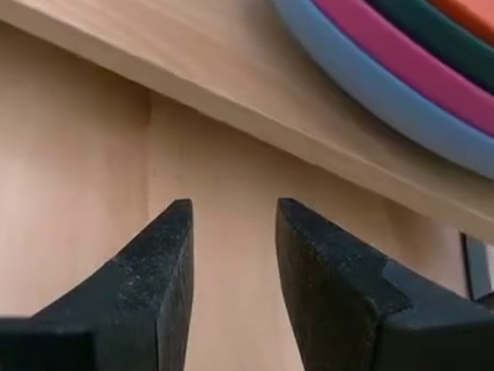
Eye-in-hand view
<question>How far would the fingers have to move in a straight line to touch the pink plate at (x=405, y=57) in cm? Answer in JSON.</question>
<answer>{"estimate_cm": 6.7}</answer>
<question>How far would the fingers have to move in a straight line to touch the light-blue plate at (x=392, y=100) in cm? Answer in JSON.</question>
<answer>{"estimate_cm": 6.7}</answer>
